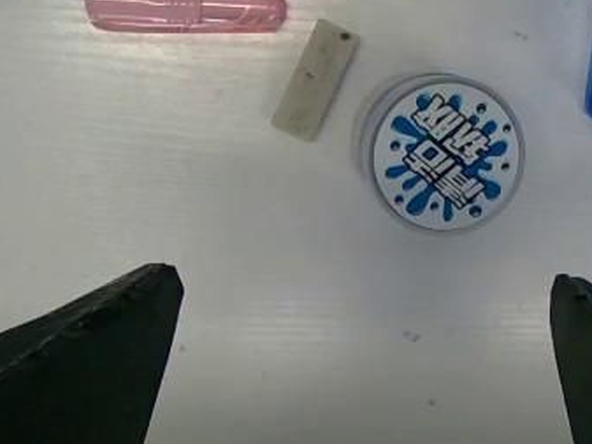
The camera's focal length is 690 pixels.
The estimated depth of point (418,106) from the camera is 26.0 centimeters.
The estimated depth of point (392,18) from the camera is 32.0 centimeters.
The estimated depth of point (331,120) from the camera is 33.2 centimeters.
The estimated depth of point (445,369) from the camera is 36.0 centimeters.
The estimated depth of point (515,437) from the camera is 36.9 centimeters.
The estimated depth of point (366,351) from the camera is 35.8 centimeters.
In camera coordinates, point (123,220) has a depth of 34.4 centimeters.
